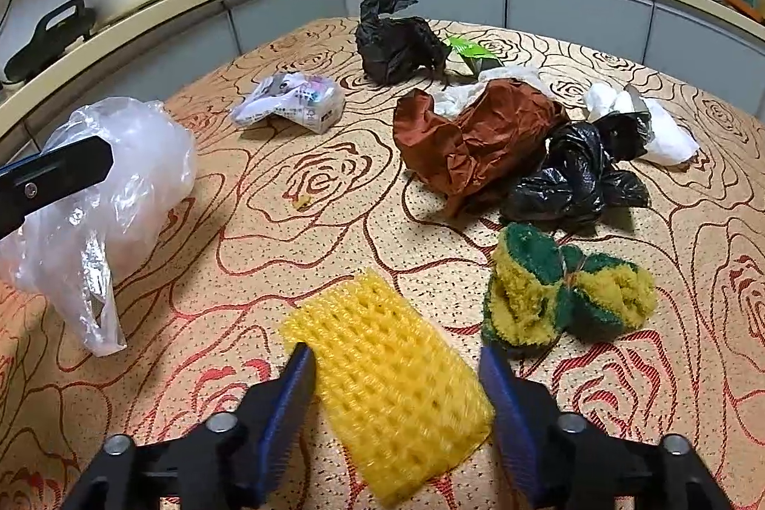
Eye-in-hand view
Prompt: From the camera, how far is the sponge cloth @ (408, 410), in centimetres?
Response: 10.7 centimetres, roughly.

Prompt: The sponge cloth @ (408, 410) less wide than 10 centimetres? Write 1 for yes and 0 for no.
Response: 1

